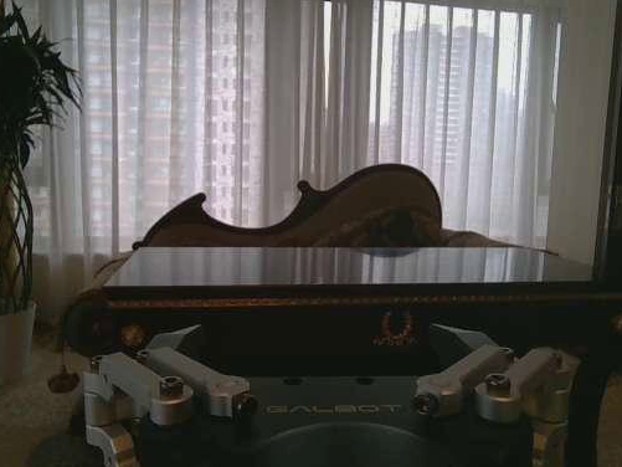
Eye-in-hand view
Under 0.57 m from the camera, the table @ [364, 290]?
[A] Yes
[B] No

B

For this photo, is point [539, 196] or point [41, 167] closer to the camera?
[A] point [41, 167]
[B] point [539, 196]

A

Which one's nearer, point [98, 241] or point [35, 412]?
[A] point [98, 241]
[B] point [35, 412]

B

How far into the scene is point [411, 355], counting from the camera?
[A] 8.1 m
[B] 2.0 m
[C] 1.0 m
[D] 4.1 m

C

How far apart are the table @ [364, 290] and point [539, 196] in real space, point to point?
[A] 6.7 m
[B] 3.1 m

B

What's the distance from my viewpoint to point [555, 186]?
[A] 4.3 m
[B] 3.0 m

B

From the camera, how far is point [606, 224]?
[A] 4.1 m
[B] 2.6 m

B

